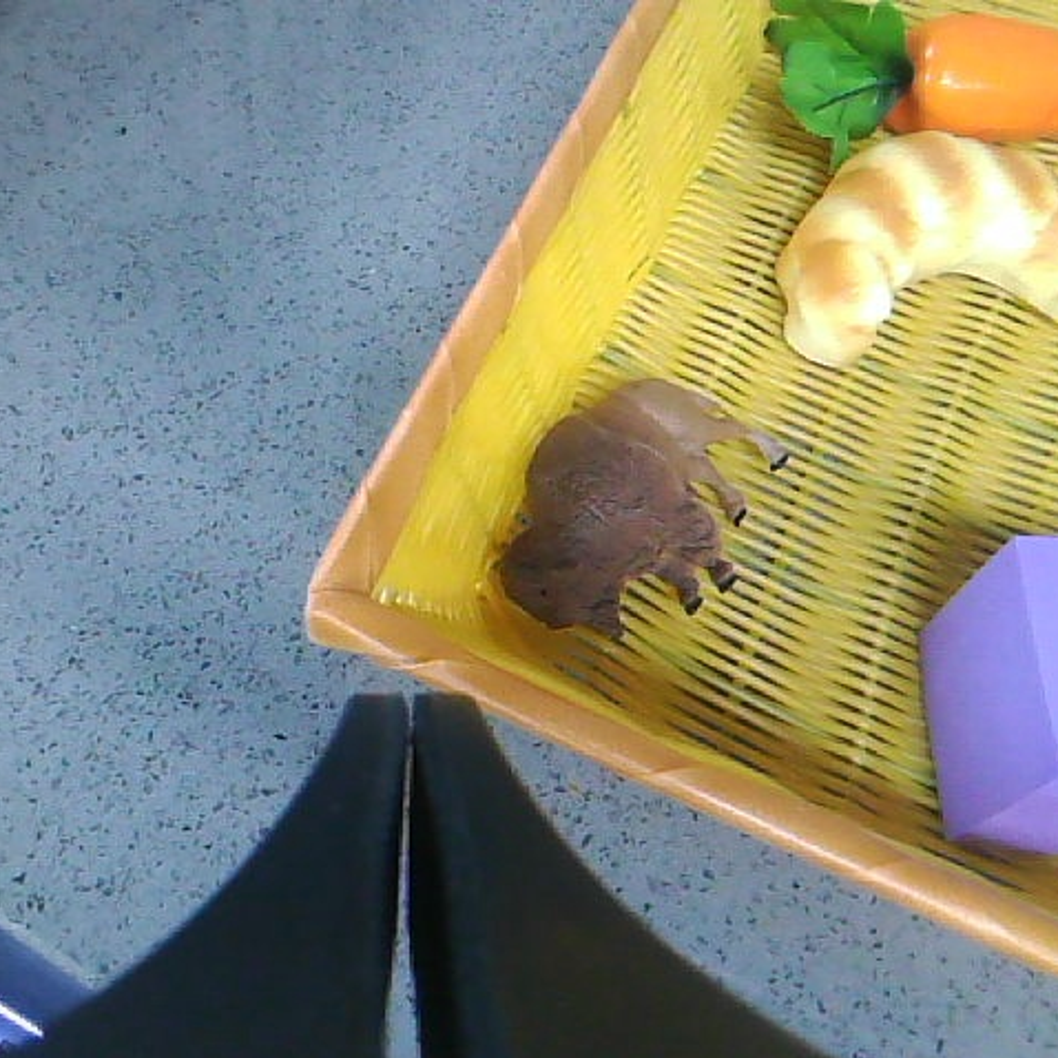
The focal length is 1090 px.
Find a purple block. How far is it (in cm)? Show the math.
Position in the image: (1023, 651)
Edges: (1022, 538), (1022, 846)
Size in the image = 846 - 538 = 308 px
Actual size: about 7.8 cm
Distance = focal length * actual size / size in the image = 1090 * 7.8 / 308 = 27.6 cm
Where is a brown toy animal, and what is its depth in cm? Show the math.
Position in the image: (616, 510)
Edges: (530, 468), (720, 552)
Size in the image = sqrt((720 - 530)^2 + (552 - 468)^2) = 208 px
Actual size: about 5.6 cm
Distance = focal length * actual size / size in the image = 1090 * 5.6 / 208 = 29.3 cm
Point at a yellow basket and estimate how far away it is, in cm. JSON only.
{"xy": [766, 709], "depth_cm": 29.9}
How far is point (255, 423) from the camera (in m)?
0.342
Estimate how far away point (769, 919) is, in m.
0.285
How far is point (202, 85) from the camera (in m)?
0.396
